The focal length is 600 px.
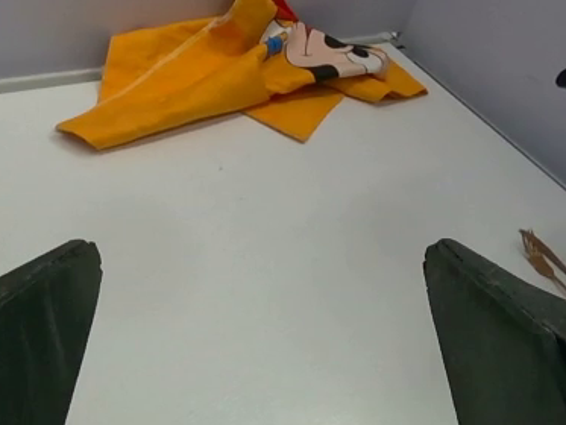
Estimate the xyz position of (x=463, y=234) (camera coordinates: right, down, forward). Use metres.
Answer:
(0.213, 0.025, 0.700)

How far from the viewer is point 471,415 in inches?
4.57

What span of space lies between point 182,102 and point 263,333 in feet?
0.987

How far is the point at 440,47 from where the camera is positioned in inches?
39.59

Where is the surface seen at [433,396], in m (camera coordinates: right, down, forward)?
(0.133, 0.163, 0.533)

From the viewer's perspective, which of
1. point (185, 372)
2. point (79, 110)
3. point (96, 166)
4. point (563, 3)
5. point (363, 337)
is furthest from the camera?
point (563, 3)

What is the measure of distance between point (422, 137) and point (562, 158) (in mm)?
230

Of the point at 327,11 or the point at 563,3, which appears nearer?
the point at 563,3

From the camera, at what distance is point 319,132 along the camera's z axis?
76.9cm

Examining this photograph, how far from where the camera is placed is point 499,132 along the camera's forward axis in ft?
2.948

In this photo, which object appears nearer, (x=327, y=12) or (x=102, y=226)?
(x=102, y=226)

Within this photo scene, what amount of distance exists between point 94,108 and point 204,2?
9.01 inches

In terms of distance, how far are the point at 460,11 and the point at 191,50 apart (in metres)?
0.467

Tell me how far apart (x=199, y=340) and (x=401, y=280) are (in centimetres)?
22.7

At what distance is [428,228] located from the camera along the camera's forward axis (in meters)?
0.691

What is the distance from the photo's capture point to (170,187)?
629 millimetres

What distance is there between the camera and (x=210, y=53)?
782 mm

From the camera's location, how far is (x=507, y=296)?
10.0cm

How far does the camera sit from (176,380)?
48.1 centimetres

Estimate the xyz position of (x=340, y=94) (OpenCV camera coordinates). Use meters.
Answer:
(0.083, -0.170, 0.848)

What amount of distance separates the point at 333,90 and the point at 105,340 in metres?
0.505

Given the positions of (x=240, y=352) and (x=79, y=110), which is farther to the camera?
(x=79, y=110)

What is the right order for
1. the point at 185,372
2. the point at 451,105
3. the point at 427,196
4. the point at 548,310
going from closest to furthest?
the point at 548,310, the point at 185,372, the point at 427,196, the point at 451,105
